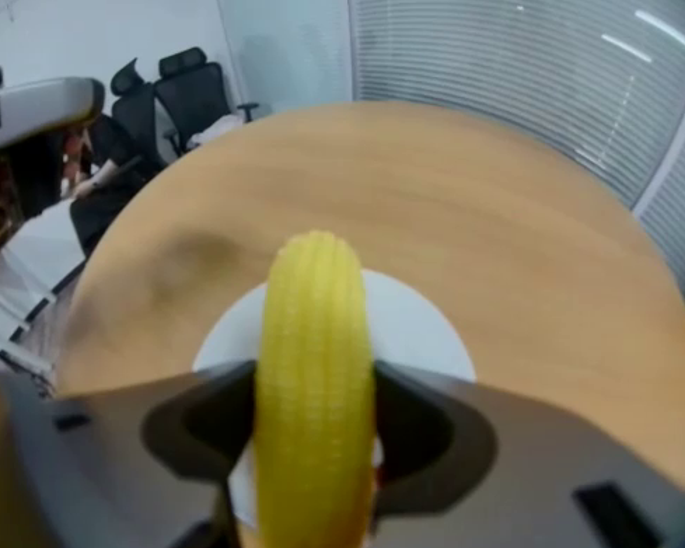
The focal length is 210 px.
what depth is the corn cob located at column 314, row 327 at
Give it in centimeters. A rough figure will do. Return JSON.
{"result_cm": 8}
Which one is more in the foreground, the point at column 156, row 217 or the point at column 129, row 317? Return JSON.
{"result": "point at column 129, row 317"}
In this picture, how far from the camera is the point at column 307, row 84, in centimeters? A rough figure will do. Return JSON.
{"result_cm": 85}
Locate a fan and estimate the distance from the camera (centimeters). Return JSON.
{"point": null, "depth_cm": null}
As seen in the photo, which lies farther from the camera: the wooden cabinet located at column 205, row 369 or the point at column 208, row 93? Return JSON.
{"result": null}
